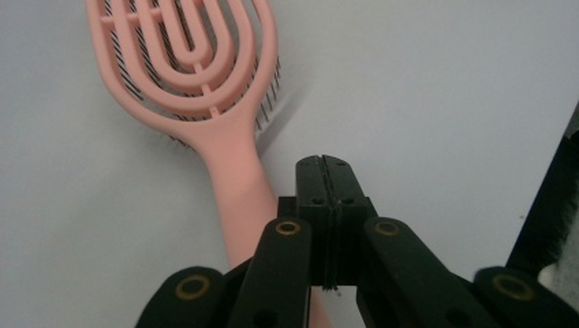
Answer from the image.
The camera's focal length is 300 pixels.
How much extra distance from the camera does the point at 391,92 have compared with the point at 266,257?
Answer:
9.1 cm.
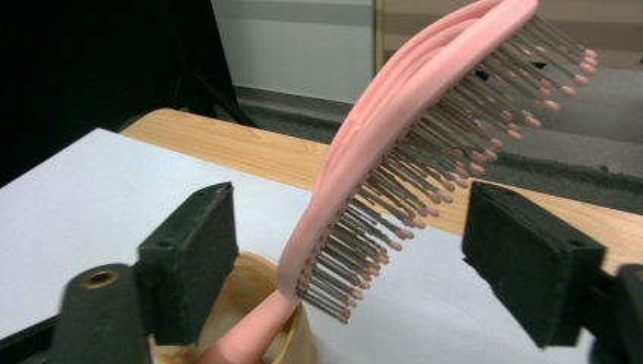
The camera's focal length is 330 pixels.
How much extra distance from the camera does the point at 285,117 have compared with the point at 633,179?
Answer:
50.3 cm.
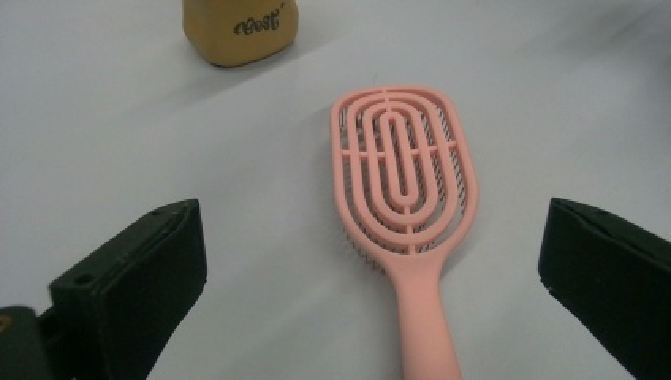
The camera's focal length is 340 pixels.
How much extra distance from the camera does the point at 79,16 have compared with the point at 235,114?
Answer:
4.3 cm.
